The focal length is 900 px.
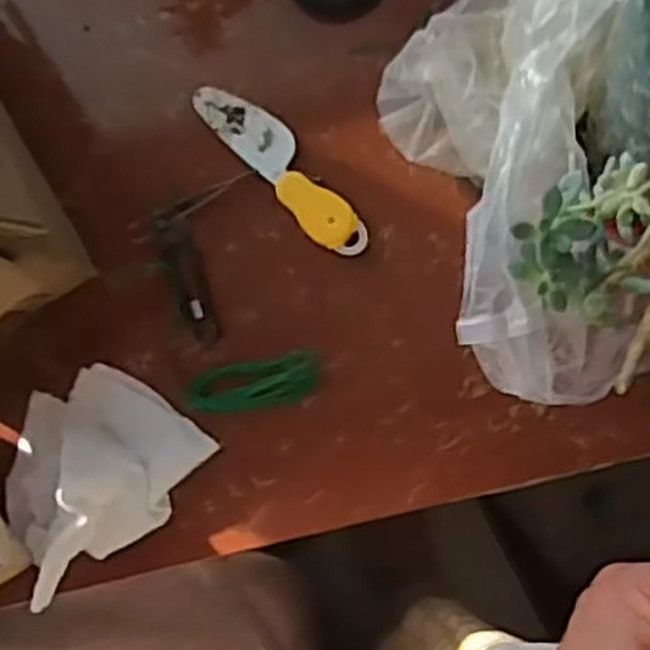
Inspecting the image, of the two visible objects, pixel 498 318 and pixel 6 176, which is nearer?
pixel 498 318

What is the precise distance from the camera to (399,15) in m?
0.539

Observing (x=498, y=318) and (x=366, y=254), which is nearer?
(x=498, y=318)

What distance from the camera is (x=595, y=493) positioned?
1279 mm

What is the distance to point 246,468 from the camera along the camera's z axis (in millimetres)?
535

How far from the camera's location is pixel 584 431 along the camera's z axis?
0.515 meters

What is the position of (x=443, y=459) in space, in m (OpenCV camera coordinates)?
(0.071, 0.081, 0.525)

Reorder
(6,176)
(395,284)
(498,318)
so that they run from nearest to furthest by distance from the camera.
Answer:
(498,318), (6,176), (395,284)

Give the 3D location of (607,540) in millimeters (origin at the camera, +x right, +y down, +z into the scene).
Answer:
(418, 319, 1274)

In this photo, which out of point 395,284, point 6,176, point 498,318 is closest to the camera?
point 498,318

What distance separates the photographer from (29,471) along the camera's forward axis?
1.781 feet

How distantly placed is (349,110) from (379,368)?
152mm

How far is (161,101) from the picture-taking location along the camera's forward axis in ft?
1.804

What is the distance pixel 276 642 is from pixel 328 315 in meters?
0.435

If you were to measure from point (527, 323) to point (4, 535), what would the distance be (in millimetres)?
325

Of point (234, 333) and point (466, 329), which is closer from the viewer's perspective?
point (466, 329)

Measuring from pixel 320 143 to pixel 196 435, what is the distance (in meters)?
0.186

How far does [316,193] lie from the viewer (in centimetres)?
52.9

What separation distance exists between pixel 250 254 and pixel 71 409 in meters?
0.138

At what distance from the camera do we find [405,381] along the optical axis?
20.73 inches

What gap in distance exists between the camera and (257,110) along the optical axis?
0.543m

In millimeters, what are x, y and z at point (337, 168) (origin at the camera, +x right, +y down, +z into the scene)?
(9, -89, 534)

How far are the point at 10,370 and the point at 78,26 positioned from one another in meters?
0.206
